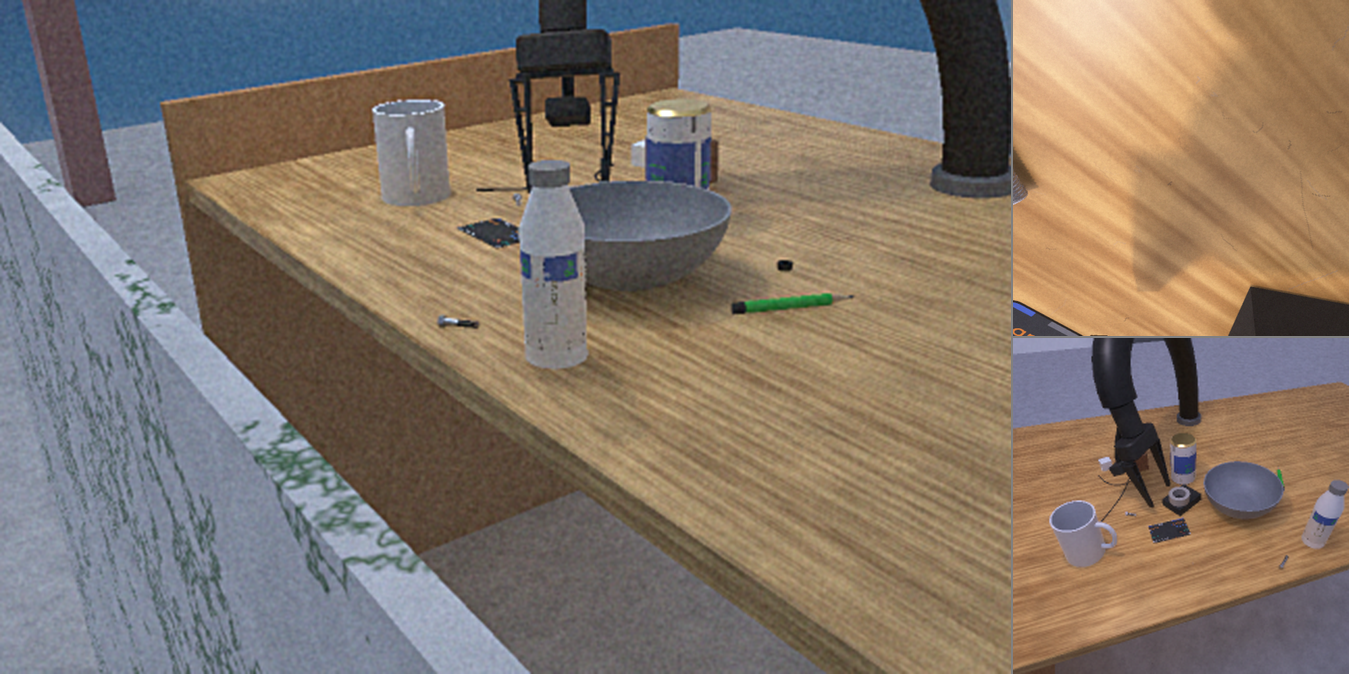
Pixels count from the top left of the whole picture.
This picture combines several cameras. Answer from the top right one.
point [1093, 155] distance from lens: 0.096 m
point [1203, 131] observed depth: 0.090 m
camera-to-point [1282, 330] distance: 0.102 m
